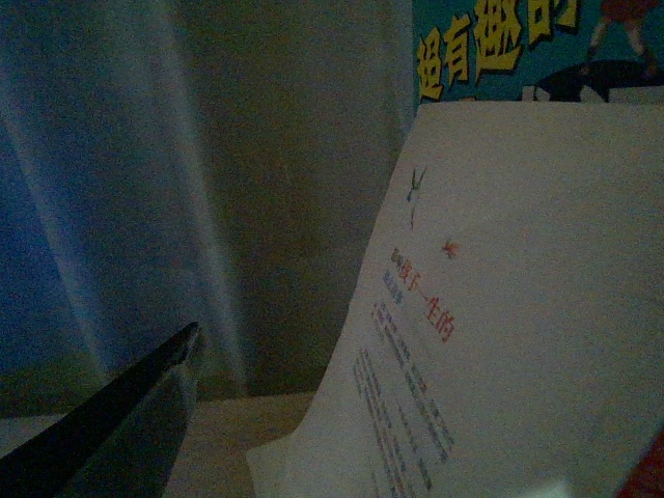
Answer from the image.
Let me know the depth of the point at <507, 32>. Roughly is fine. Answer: 11 cm.
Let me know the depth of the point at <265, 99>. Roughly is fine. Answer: 35 cm.
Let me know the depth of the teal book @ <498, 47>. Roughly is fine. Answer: 12 cm.
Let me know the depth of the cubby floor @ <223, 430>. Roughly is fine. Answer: 31 cm.
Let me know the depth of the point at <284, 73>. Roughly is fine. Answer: 35 cm.
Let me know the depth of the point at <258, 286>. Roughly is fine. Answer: 41 cm.
